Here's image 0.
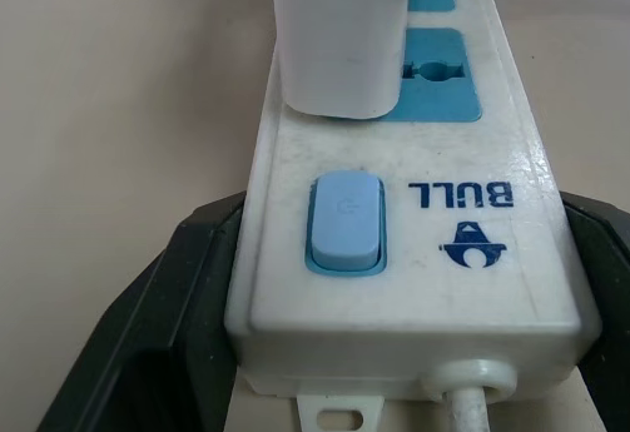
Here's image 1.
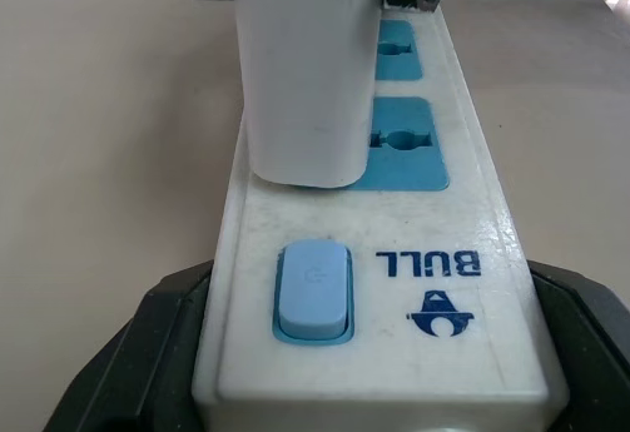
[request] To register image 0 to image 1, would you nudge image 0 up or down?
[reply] Down
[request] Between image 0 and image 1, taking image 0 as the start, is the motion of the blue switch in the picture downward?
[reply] Yes
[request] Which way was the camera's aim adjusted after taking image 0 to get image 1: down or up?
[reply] Up
